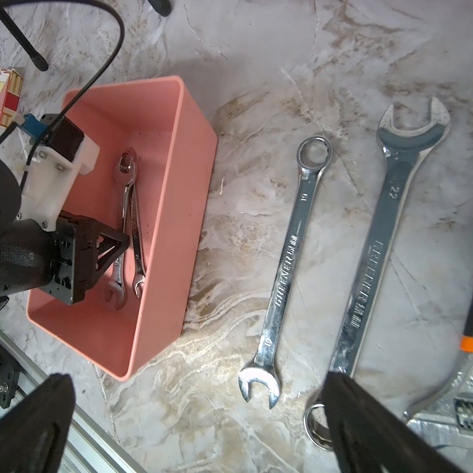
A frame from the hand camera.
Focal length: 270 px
How much farther forward along the tool axis is the thin silver wrench seen at (125,171) than the fingertips? Roughly is fine.

26 centimeters.

How much farther forward along the tool axis is the salmon-pink storage box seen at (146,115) than the fingertips? Roughly is fine.

24 centimeters.

How far is the thin silver wrench seen at (125,171) displaced sideways from the gripper fingers? Roughly is fine.

Left 9 centimeters.

Q: in the gripper's frame, how should the end effector translate to align with the salmon-pink storage box? Roughly is fine.

Left 6 centimeters, then up 7 centimeters.

